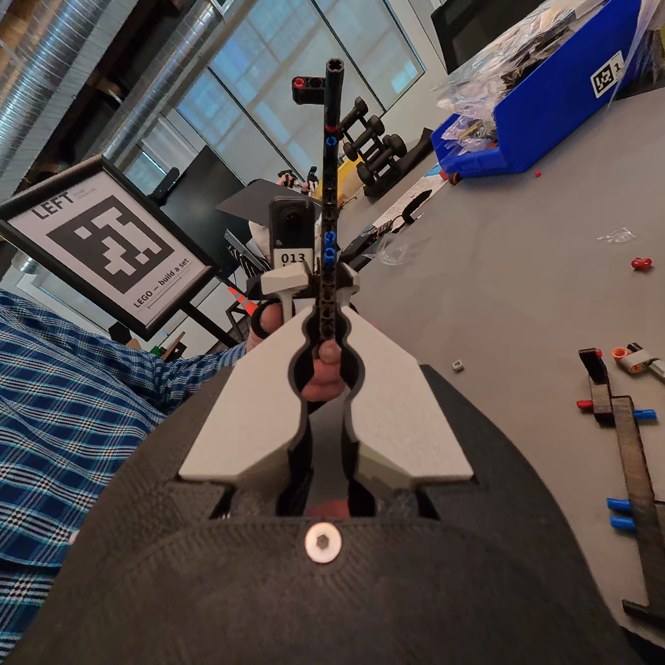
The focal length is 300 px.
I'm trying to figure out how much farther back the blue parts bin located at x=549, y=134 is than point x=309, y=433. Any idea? 34 cm
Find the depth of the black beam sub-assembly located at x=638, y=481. 14 cm
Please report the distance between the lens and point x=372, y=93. 438 cm
